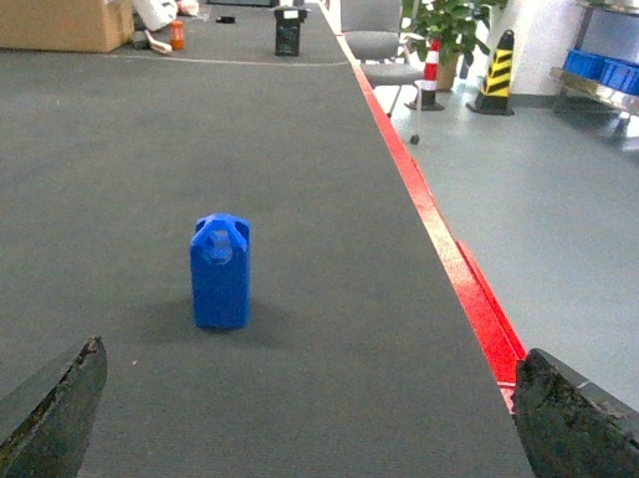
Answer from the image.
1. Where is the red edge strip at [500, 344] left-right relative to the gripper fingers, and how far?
18.7 centimetres to the right
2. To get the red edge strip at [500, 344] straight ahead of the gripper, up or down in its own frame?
down
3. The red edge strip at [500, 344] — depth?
42.0 centimetres
